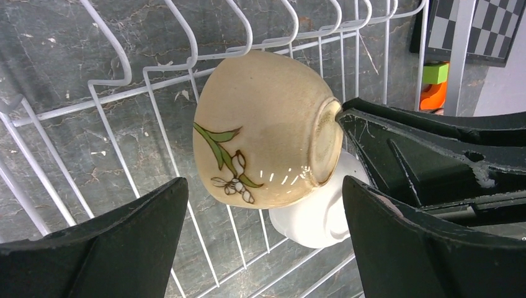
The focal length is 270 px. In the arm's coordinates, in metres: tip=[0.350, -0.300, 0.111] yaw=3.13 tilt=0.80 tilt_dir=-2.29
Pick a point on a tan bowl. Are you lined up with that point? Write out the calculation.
Tan bowl: at (269, 133)
Going straight down, the gripper lands at: (255, 178)
Gap right in the image ≈ 0.009 m
Gap up in the image ≈ 0.026 m
Image right, in the arm's axes = (cos(yaw), sin(yaw)) = (cos(3.13), sin(3.13)) = (-1.000, 0.012)
Image up, in the arm's axes = (-sin(yaw), cos(yaw)) = (-0.012, -1.000)
Move = gap right × image right + gap up × image up = 0.009 × (-1.000, 0.012) + 0.026 × (-0.012, -1.000) = (-0.009, -0.026) m
Goal = tip + move = (0.350, -0.300) + (-0.009, -0.026) = (0.341, -0.326) m
Distance to move = √((-0.009)² + (-0.026)²) = 0.028 m
Lined up (within 0.02 m)? 0.028 ≥ 0.02, so no
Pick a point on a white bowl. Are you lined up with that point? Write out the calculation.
White bowl: at (311, 221)
Going straight down, the gripper lands at: (255, 178)
Gap right in the image ≈ 0.070 m
Gap up in the image ≈ -0.067 m
Image right, in the arm's axes = (cos(yaw), sin(yaw)) = (cos(3.13), sin(3.13)) = (-1.000, 0.012)
Image up, in the arm's axes = (-sin(yaw), cos(yaw)) = (-0.012, -1.000)
Move = gap right × image right + gap up × image up = 0.070 × (-1.000, 0.012) + (-0.067) × (-0.012, -1.000) = (-0.069, 0.068) m
Goal = tip + move = (0.350, -0.300) + (-0.069, 0.068) = (0.281, -0.232) m
Distance to move = √((-0.069)² + 0.068²) = 0.097 m
Lined up (within 0.02 m)? 0.097 ≥ 0.02, so no
